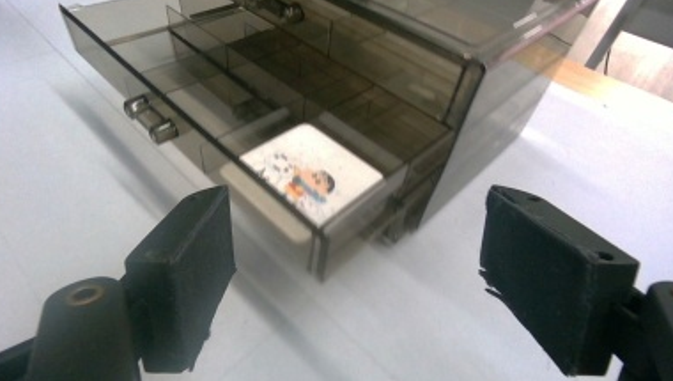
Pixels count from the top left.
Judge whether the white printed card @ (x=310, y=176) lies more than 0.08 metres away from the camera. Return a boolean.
true
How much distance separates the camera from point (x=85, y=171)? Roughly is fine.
0.23 metres
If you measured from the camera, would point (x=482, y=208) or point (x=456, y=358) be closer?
point (x=456, y=358)
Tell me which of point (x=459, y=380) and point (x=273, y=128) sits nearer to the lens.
point (x=459, y=380)
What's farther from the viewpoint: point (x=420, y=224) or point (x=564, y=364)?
point (x=420, y=224)
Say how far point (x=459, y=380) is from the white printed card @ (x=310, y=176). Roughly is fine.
0.11 metres
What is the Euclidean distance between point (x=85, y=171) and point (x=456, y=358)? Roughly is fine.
0.23 metres
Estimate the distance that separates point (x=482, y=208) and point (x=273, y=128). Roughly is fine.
0.14 metres
